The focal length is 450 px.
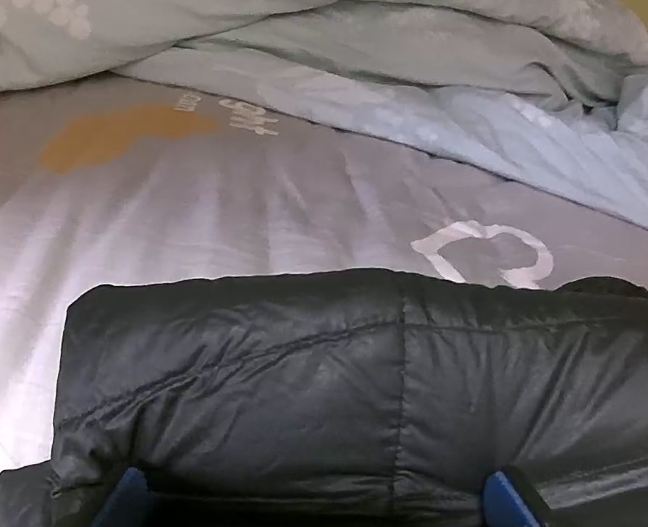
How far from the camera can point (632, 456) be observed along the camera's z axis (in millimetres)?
99

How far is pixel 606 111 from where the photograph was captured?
535 mm

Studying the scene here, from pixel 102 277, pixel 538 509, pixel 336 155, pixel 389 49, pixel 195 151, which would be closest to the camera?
pixel 538 509

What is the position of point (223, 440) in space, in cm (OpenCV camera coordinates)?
(-2.3, 4.0, 9.4)

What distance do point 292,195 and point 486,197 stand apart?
16.0 cm

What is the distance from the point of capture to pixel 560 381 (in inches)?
4.05

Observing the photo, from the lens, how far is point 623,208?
0.365 m

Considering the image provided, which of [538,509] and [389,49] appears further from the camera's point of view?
[389,49]

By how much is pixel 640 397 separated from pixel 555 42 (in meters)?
0.555

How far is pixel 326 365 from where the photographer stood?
9.8cm

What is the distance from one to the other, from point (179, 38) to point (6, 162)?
19.9 cm

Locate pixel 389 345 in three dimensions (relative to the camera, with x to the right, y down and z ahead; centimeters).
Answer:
(1.5, 1.9, 10.0)

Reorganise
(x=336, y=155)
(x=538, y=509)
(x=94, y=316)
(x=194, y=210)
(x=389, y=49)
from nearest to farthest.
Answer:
(x=538, y=509)
(x=94, y=316)
(x=194, y=210)
(x=336, y=155)
(x=389, y=49)

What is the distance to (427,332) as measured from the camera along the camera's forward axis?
4.07 inches

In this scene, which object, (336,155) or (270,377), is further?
(336,155)

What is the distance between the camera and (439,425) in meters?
0.099

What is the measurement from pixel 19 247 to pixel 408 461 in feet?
0.657

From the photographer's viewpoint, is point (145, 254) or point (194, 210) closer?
point (145, 254)

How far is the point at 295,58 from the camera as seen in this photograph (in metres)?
0.390

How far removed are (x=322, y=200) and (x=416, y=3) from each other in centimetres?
29.3

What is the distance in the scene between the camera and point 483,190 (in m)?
0.343

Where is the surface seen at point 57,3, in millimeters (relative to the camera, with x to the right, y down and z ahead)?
(-243, -263, 316)
